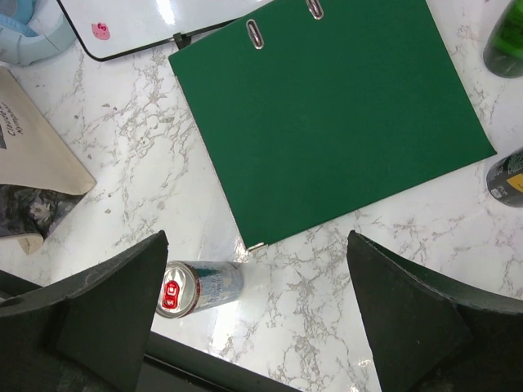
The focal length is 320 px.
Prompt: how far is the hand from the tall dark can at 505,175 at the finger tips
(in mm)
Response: 298 millimetres.

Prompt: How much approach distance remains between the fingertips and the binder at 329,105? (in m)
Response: 0.257 metres.

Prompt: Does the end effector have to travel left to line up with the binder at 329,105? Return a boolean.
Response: False

